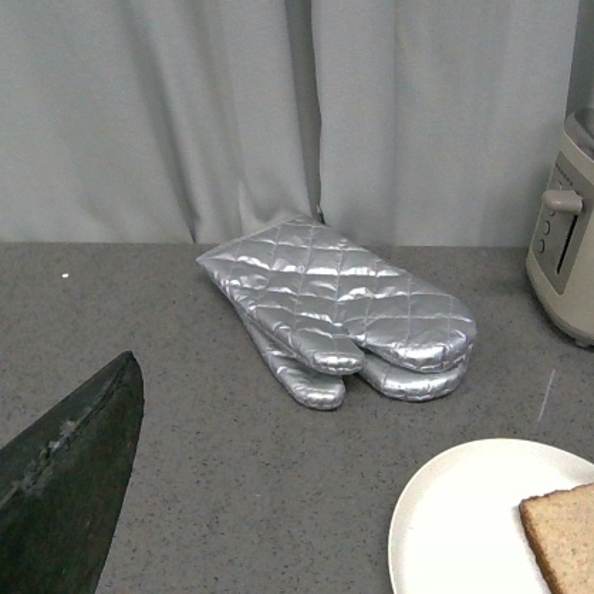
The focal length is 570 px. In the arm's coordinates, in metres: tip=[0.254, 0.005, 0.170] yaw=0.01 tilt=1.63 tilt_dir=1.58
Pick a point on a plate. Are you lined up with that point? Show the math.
Plate: pixel (461, 522)
Spot straight below the gripper: below the image
Offset right in the image ≈ 0.093 m
Offset up in the image ≈ 0.176 m
Image right, in the arm's axes = (cos(yaw), sin(yaw)) = (cos(0.01), sin(0.01)) = (1.000, 0.010)
Image up, in the arm's axes = (-sin(yaw), cos(yaw)) = (-0.010, 1.000)
Move = offset right · image right + offset up · image up = 0.093 · (1.000, 0.010) + 0.176 · (-0.010, 1.000) = (0.091, 0.177) m
Goal = tip + move = (0.254, 0.005) + (0.091, 0.177) = (0.345, 0.182) m
Distance to move = √(0.091² + 0.177²) = 0.199 m
Lined up (within 0.02 m)? 0.199 ≥ 0.02, so no
